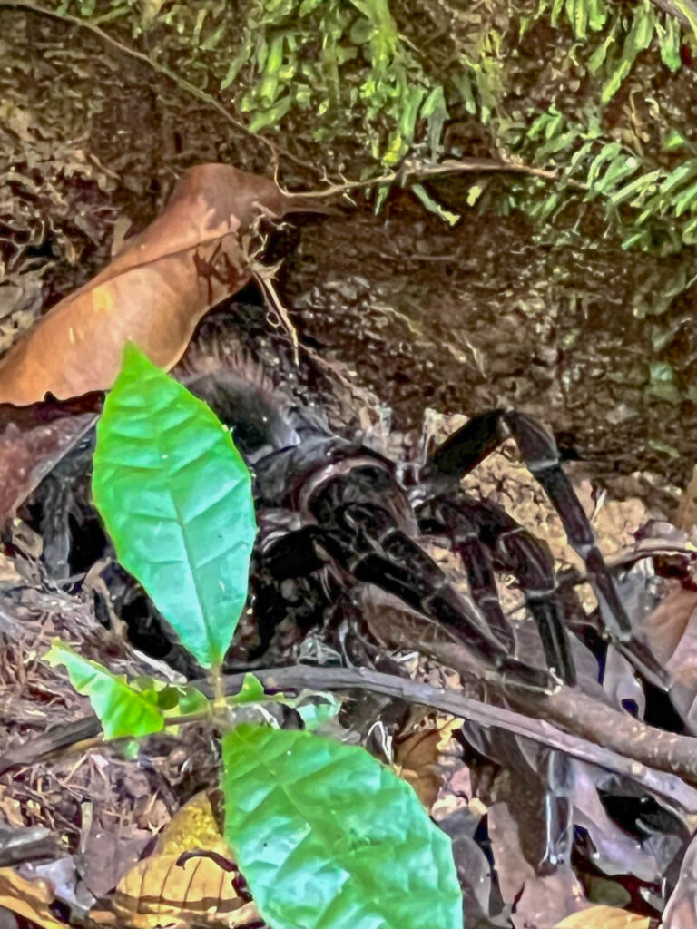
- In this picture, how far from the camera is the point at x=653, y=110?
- It's 376 mm away.
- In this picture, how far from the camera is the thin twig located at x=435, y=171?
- It's 396 mm away.
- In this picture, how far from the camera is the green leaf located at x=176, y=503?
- It's 319 mm away.
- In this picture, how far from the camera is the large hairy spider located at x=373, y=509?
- It's 395 mm away.
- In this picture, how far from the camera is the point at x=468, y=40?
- It's 380 mm away.
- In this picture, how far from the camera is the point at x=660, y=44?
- It's 370 mm away.
